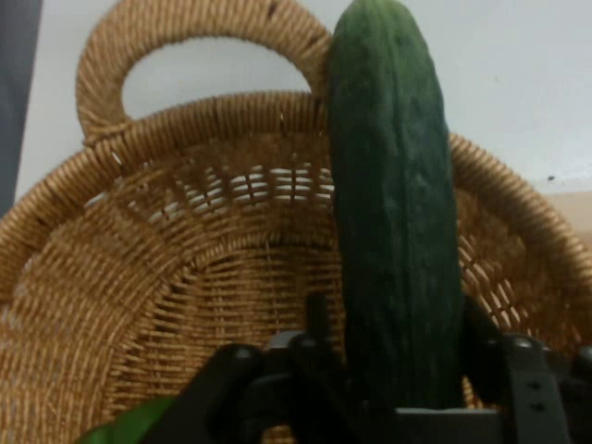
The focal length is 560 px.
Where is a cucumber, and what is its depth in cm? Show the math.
Position in the image: (391, 164)
Endpoints: (335, 209), (454, 200)
Size in pixels = √((454 − 335)² + (209 − 200)²) = 119 px
Real size ≈ 3.3 cm
Distance = focal length × real size / size in pixels = 560 × 3.3 / 119 = 15.5 cm
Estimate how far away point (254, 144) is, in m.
0.237
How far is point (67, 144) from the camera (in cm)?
32.6
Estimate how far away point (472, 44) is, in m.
0.309
